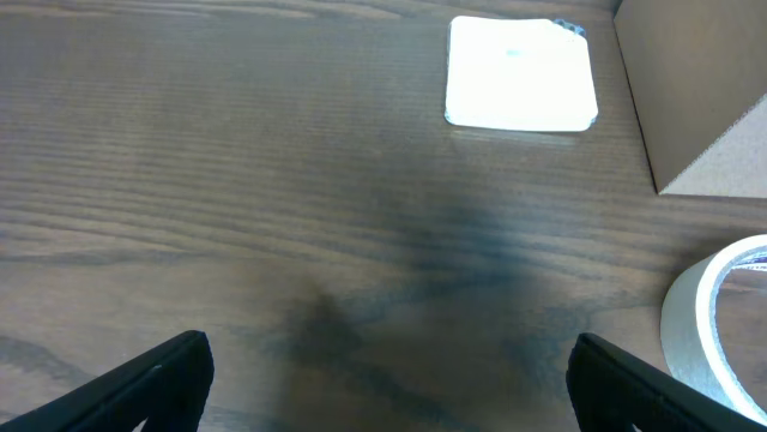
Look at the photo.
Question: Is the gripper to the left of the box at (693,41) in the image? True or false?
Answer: true

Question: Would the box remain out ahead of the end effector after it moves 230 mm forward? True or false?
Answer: false

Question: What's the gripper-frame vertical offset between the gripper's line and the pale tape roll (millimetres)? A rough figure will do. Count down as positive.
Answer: +36

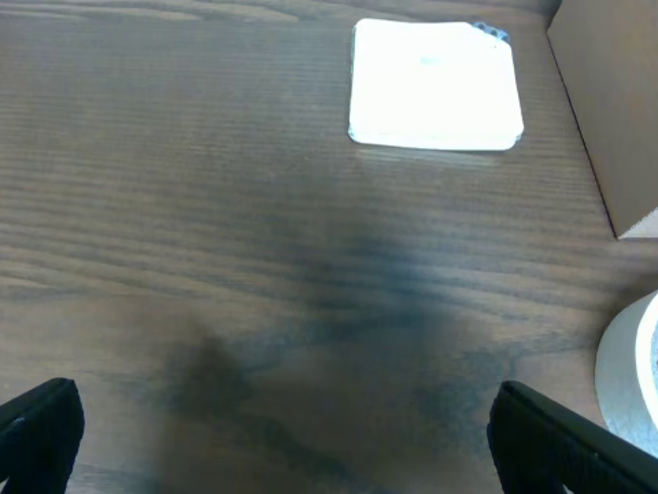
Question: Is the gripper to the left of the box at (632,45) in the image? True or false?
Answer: true

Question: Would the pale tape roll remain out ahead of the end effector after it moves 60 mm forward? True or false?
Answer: false

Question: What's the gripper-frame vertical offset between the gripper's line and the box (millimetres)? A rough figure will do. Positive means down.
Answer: -67

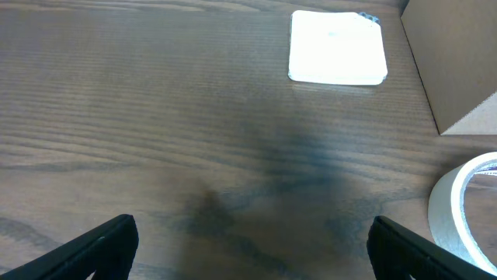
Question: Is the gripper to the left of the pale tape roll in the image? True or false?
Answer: true

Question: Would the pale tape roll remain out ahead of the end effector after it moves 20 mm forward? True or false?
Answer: true

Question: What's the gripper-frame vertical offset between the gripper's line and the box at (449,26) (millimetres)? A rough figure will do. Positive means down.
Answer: -67

